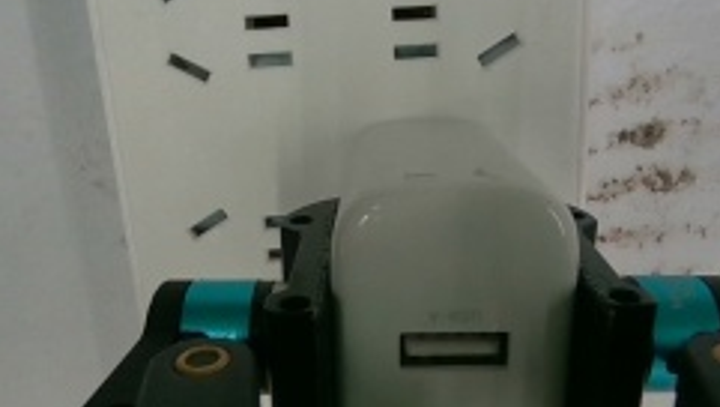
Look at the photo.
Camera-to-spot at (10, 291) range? 6.2 inches
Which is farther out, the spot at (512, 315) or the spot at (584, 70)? The spot at (584, 70)
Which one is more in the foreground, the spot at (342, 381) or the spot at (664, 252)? The spot at (342, 381)
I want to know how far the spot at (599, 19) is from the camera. 5.4 inches
